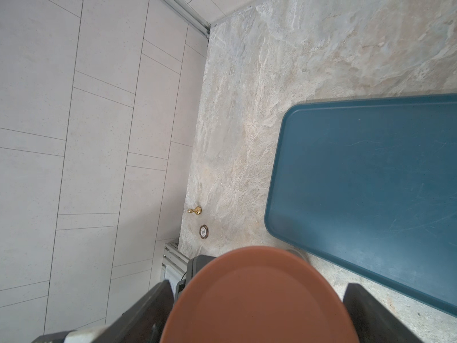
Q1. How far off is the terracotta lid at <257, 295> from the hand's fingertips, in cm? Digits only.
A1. 1.8

